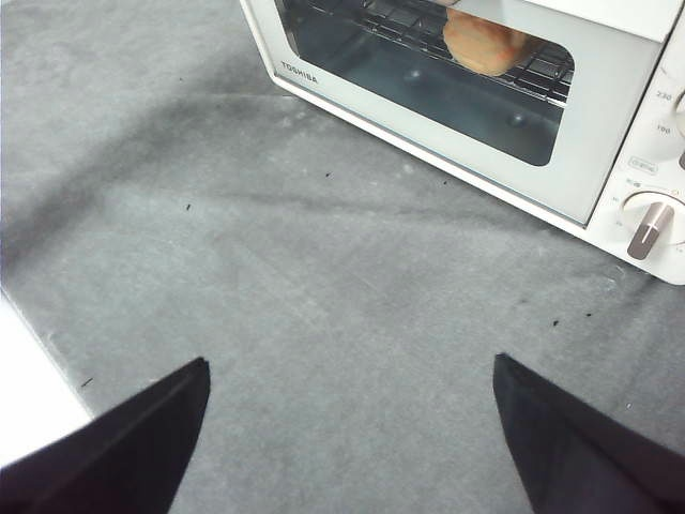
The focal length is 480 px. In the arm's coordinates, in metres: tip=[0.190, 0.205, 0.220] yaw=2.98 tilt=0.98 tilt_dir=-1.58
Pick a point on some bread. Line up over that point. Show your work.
Bread: pixel (486, 47)
Spot straight below the gripper: (422, 492)
Gap right in the picture ≈ 0.063 m
Gap up in the picture ≈ 0.215 m
Picture right, in the arm's axes = (cos(yaw), sin(yaw)) = (cos(2.98), sin(2.98)) = (-0.987, 0.161)
Picture up, in the arm's axes = (-sin(yaw), cos(yaw)) = (-0.161, -0.987)
Move = gap right × picture right + gap up × picture up = 0.063 × (-0.987, 0.161) + 0.215 × (-0.161, -0.987) = (-0.097, -0.202) m
New position = tip + move = (0.190, 0.205) + (-0.097, -0.202) = (0.093, 0.003) m
Distance to move = √((-0.097)² + (-0.202)²) = 0.224 m
Lined up already (within 0.02 m)? 0.224 ≥ 0.02, so no
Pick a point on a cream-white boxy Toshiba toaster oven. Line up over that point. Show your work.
Cream-white boxy Toshiba toaster oven: pixel (562, 136)
Spot straight below the gripper: (422, 492)
Gap right in the picture ≈ 0.097 m
Gap up in the picture ≈ 0.161 m
Picture right, in the arm's axes = (cos(yaw), sin(yaw)) = (cos(2.98), sin(2.98)) = (-0.987, 0.161)
Picture up, in the arm's axes = (-sin(yaw), cos(yaw)) = (-0.161, -0.987)
Move = gap right × picture right + gap up × picture up = 0.097 × (-0.987, 0.161) + 0.161 × (-0.161, -0.987) = (-0.122, -0.143) m
New position = tip + move = (0.190, 0.205) + (-0.122, -0.143) = (0.068, 0.062) m
Distance to move = √((-0.122)² + (-0.143)²) = 0.188 m
Lined up already (within 0.02 m)? 0.188 ≥ 0.02, so no
